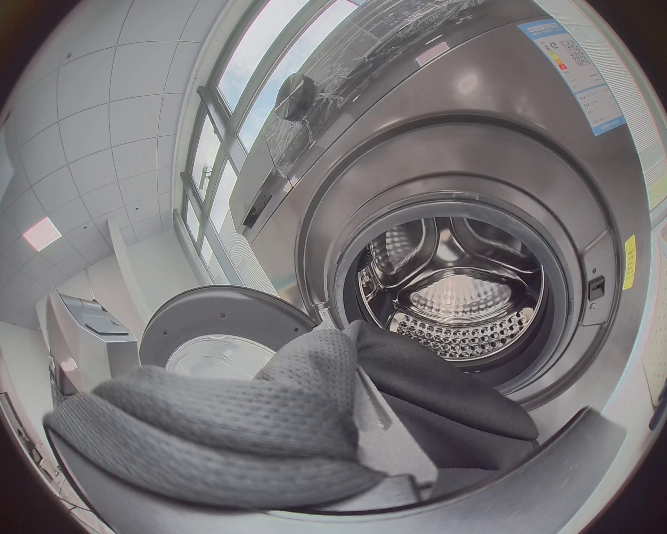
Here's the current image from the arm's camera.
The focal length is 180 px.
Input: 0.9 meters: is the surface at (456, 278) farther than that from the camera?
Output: No.
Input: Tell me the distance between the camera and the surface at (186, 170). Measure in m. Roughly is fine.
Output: 2.2 meters.
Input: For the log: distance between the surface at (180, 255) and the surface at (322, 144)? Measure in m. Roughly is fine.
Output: 4.0 meters.
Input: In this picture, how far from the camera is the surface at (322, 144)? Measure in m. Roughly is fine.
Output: 0.2 meters.
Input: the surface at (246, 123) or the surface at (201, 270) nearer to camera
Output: The surface at (246, 123).
